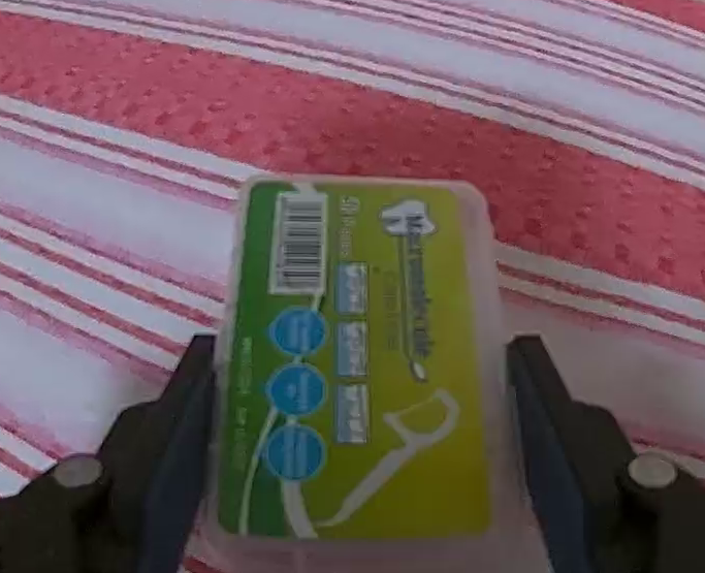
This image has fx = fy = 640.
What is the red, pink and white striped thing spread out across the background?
It is a striped cloth.
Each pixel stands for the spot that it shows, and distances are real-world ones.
distance from the spot at (392, 293) to the spot at (375, 110)?
113 mm
Length of the straight line joining the spot at (435, 87) and the green-and-yellow label at (361, 362)?
143 mm
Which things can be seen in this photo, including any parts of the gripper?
A labelled plastic case, a striped cloth and two dark gripper fingers.
Relative to the green-and-yellow label at (361, 362), how far back does the spot at (435, 87) sit?
112 mm
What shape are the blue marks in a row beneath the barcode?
The blue marks are round, like circles.
